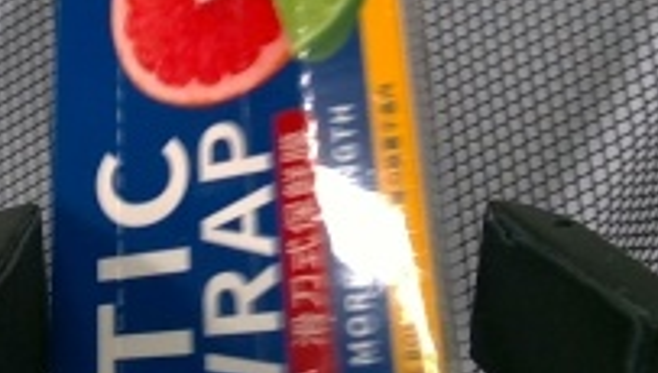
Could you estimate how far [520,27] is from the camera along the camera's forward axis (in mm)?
194

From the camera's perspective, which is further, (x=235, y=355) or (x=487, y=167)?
(x=487, y=167)

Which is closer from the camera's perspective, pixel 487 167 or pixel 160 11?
pixel 160 11

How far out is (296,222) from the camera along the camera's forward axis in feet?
0.29

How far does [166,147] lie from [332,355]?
3.5cm

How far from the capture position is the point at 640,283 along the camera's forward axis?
0.261 ft

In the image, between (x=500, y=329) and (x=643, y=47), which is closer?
(x=500, y=329)

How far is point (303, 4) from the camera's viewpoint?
9.5 cm

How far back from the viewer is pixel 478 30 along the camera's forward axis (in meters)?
0.19

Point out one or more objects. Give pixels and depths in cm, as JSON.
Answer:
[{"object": "box", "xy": [231, 300], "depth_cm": 8.6}]

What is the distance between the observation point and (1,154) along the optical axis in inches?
7.31

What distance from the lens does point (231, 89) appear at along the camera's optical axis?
0.309 ft

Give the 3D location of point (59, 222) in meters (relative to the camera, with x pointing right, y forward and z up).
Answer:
(-0.032, 0.080, -0.004)

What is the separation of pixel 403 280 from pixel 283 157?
21 mm

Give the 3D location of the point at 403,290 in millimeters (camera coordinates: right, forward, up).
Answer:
(8, 83, -12)

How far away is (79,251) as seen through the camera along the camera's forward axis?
0.259ft

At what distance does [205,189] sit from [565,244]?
0.143 ft
